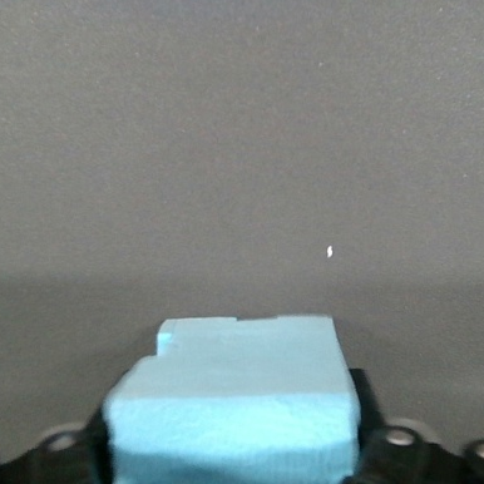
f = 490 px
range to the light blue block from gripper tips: 2.0 inches
